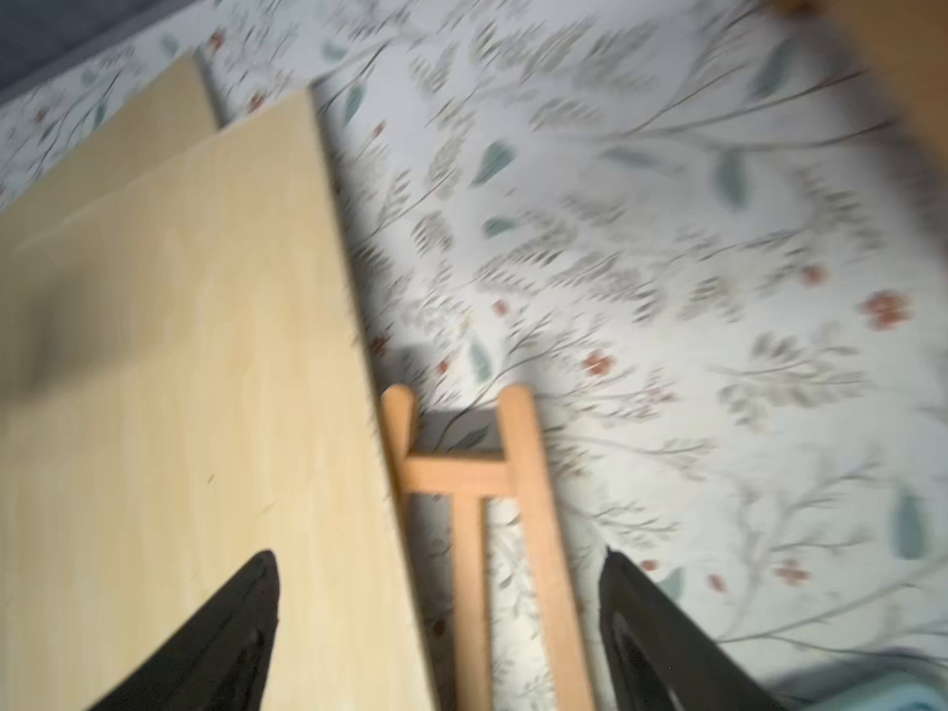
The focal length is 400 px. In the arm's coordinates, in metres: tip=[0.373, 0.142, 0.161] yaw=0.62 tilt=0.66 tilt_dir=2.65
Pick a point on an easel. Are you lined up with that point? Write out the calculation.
Easel: at (474, 477)
Spot straight below the gripper: (519, 482)
Offset right in the image: about -0.024 m
Offset up in the image: about 0.000 m
Image right, in the arm's axes = (cos(yaw), sin(yaw)) = (cos(0.62), sin(0.62)) = (0.814, 0.581)
Image up, in the arm's axes = (-sin(yaw), cos(yaw)) = (-0.581, 0.814)
Move = offset right * image right + offset up * image up = -0.024 * (0.814, 0.581) + 0.000 * (-0.581, 0.814) = (-0.020, -0.014) m
New position = tip + move = (0.373, 0.142) + (-0.020, -0.014) = (0.353, 0.128) m
Distance to move = sqrt((-0.020)^2 + (-0.014)^2) = 0.024 m
Lined up (within 0.02 m)? 0.024 >= 0.02, so no
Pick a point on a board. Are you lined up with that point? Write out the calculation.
Board: at (174, 388)
Spot straight below the gripper: (519, 482)
Offset right in the image: about -0.233 m
Offset up in the image: about 0.046 m
Image right, in the arm's axes = (cos(yaw), sin(yaw)) = (cos(0.62), sin(0.62)) = (0.814, 0.581)
Image up, in the arm's axes = (-sin(yaw), cos(yaw)) = (-0.581, 0.814)
Move = offset right * image right + offset up * image up = -0.233 * (0.814, 0.581) + 0.046 * (-0.581, 0.814) = (-0.216, -0.098) m
New position = tip + move = (0.373, 0.142) + (-0.216, -0.098) = (0.157, 0.044) m
Distance to move = sqrt((-0.216)^2 + (-0.098)^2) = 0.237 m
Lined up (within 0.02 m)? 0.237 >= 0.02, so no
